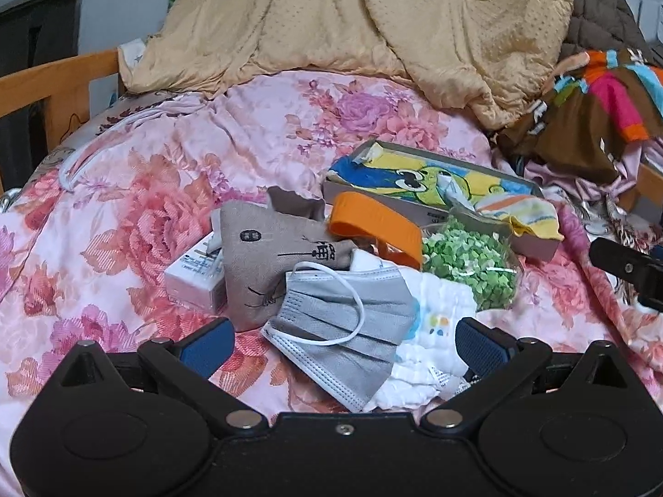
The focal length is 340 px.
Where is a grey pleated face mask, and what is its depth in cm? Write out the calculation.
Position in the image: (341, 335)
Endpoints: (290, 272), (395, 357)
Size in the image = sqrt((395 - 290)^2 + (357 - 272)^2) = 135 px
Physical size ≈ 9.3 cm
Depth = focal length * physical size / size in the image = 340 * 9.3 / 135 = 23.4 cm
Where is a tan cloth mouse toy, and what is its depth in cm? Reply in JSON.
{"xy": [268, 257], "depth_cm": 23.9}
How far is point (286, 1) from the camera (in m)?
0.75
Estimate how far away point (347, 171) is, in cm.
57.0
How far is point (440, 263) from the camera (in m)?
0.37
